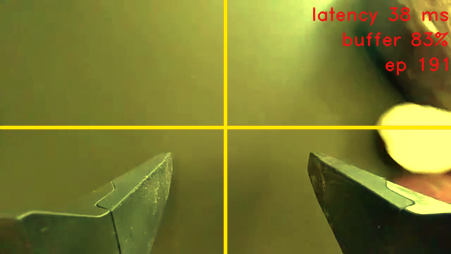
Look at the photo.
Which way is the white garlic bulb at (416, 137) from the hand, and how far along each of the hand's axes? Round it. right 8 cm, up 1 cm and forward 1 cm
